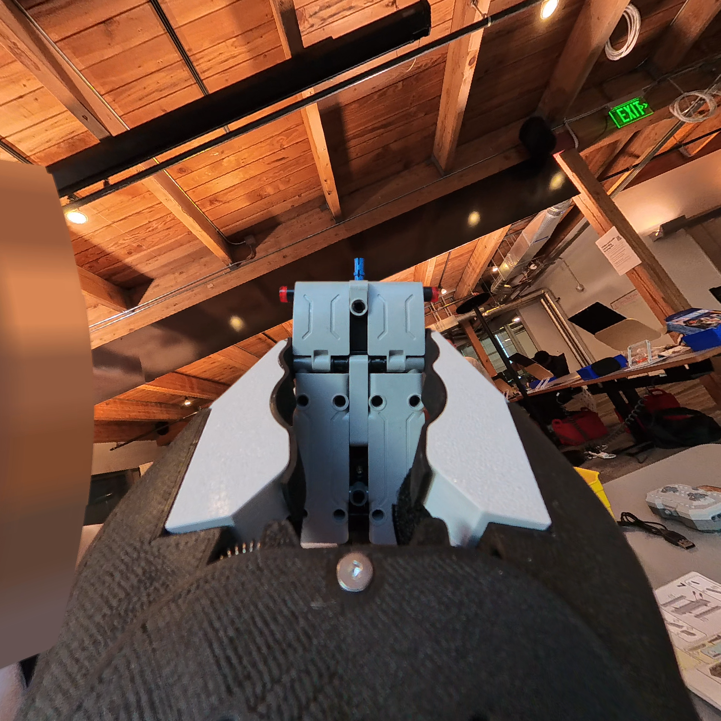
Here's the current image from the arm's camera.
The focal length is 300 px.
> How much further from the camera does the spot at column 123, row 91 appear to be than the spot at column 462, row 474? Give it in cm.
about 179.1 cm
> Is the separation between the grey brick-built model at column 331, row 430 and the camera under 10 cm?
no
> Range to the blue pin at column 359, row 268? Give it in cm.
about 14.9 cm
> how far away is the spot at column 436, row 477 from the camera in this shot
Give it in cm.
about 7.0 cm
